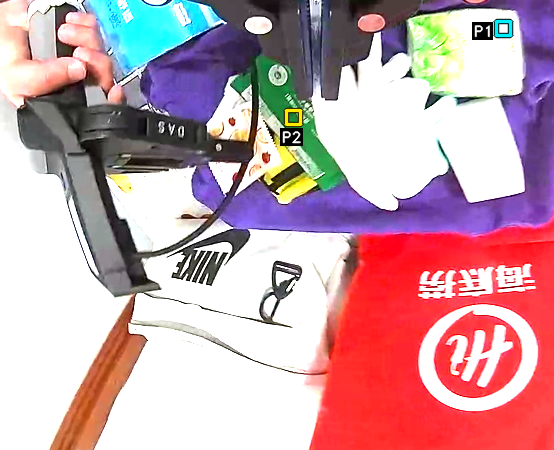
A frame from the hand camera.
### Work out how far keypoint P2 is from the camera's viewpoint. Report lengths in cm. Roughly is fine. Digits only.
26

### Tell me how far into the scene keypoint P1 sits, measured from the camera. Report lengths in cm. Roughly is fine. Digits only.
14

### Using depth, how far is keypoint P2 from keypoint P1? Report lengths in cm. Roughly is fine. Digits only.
17

